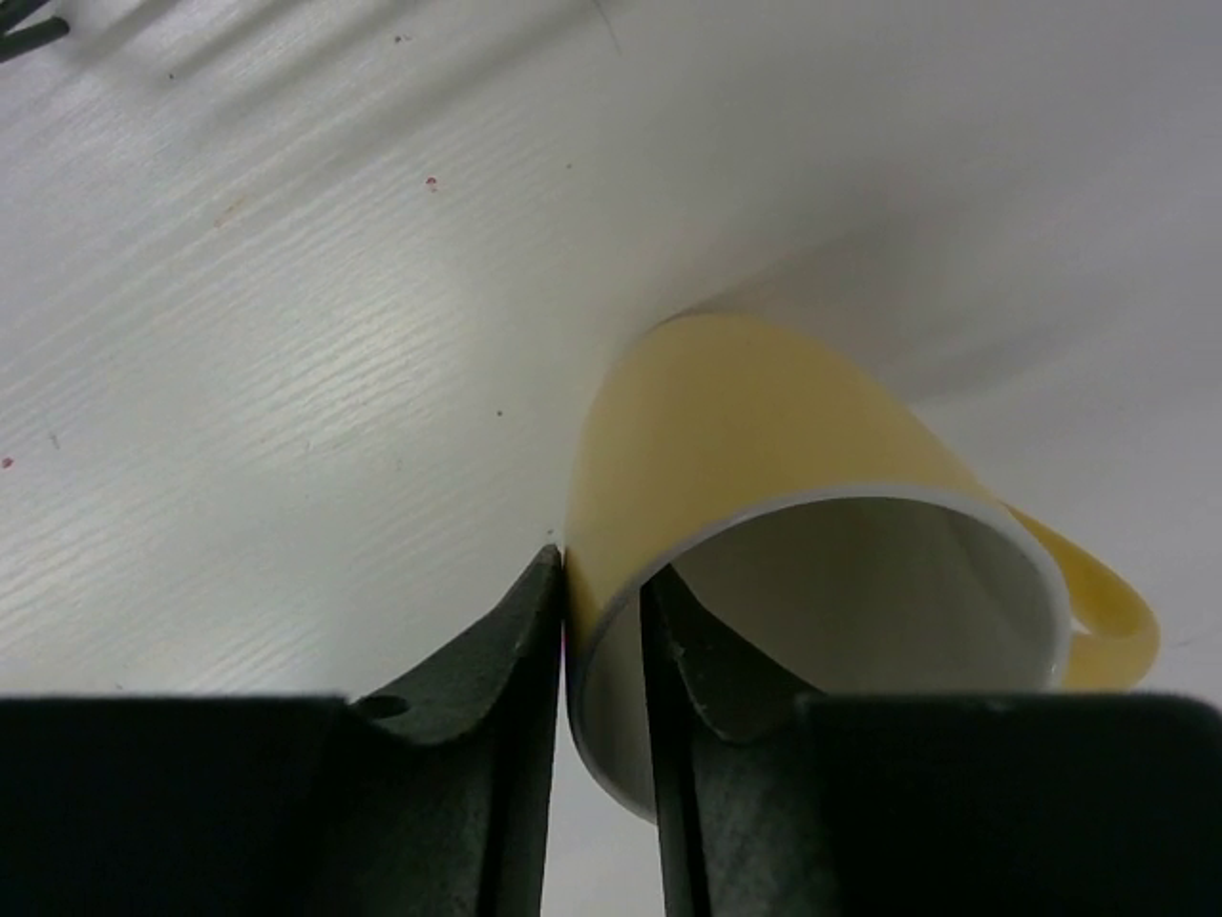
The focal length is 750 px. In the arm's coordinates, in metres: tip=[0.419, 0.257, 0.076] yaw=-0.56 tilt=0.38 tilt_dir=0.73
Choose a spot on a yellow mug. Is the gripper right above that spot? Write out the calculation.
Yellow mug: pixel (745, 459)
Where the gripper would land: (575, 433)
Error right in the image ≈ 0.021 m
Error up in the image ≈ 0.034 m (measured in the arm's xy plane; from this camera angle, the point appears below the landing spot)
Image right, in the arm's axes = (cos(yaw), sin(yaw)) = (cos(-0.56), sin(-0.56)) = (0.847, -0.531)
Image up, in the arm's axes = (-sin(yaw), cos(yaw)) = (0.531, 0.847)
Move = error right × image right + error up × image up = 0.021 × (0.847, -0.531) + 0.034 × (0.531, 0.847) = (0.036, 0.018) m
Target = tip + move = (0.419, 0.257) + (0.036, 0.018) = (0.455, 0.275) m
Length of the move = √(0.036² + 0.018²) = 0.040 m
Lined up (within 0.02 m)? 0.040 ≥ 0.02, so no
